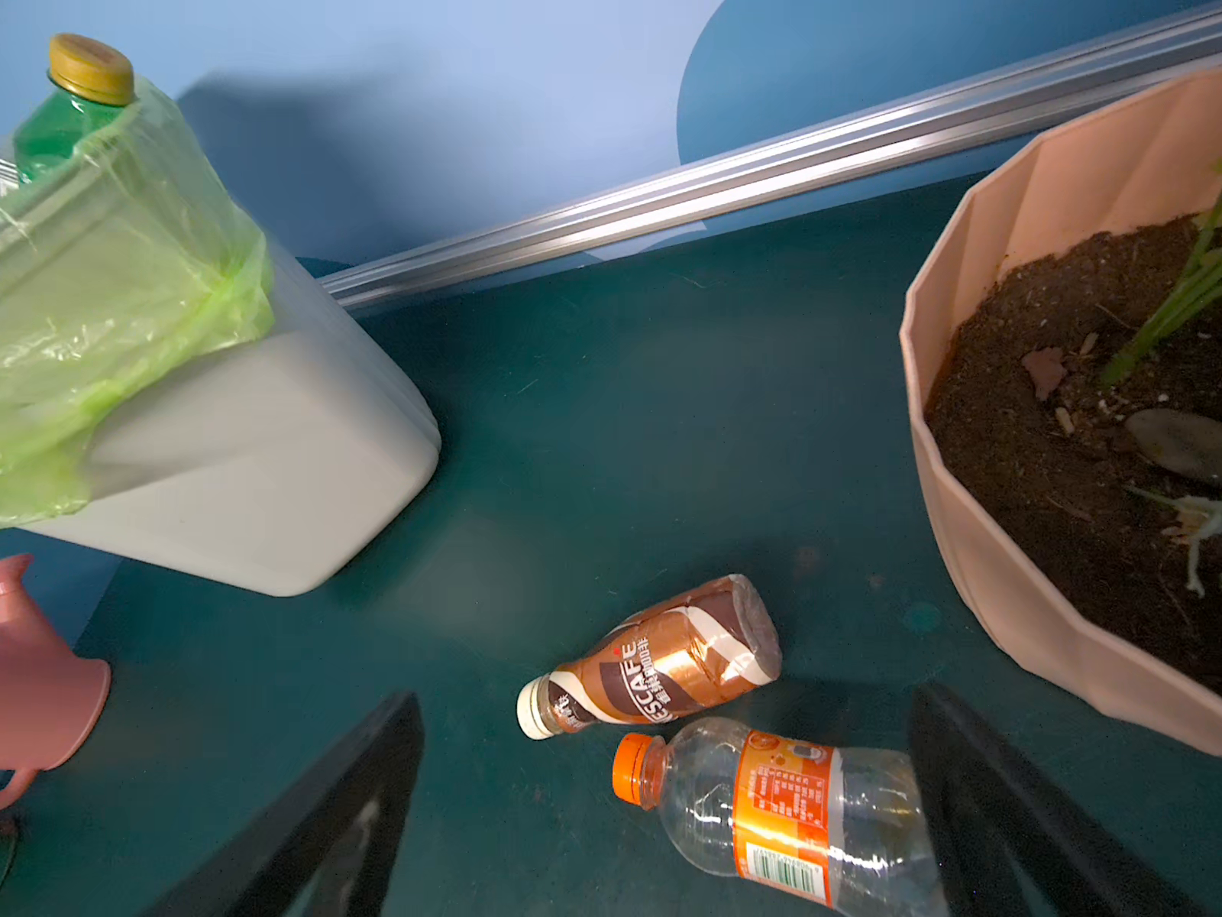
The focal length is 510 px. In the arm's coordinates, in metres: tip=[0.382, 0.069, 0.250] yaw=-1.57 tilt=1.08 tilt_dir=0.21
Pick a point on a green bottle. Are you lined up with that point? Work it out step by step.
Green bottle: pixel (90, 74)
Spot straight below the gripper: (788, 754)
Offset right in the image ≈ -0.309 m
Offset up in the image ≈ 0.316 m
Image right, in the arm's axes = (cos(yaw), sin(yaw)) = (cos(-1.57), sin(-1.57)) = (0.001, -1.000)
Image up, in the arm's axes = (-sin(yaw), cos(yaw)) = (1.000, 0.001)
Move = offset right × image right + offset up × image up = -0.309 × (0.001, -1.000) + 0.316 × (1.000, 0.001) = (0.316, 0.309) m
Target = tip + move = (0.382, 0.069) + (0.316, 0.309) = (0.698, 0.378) m
Distance to move = √(0.316² + 0.309²) = 0.442 m
Lined up (within 0.02 m)? 0.442 ≥ 0.02, so no
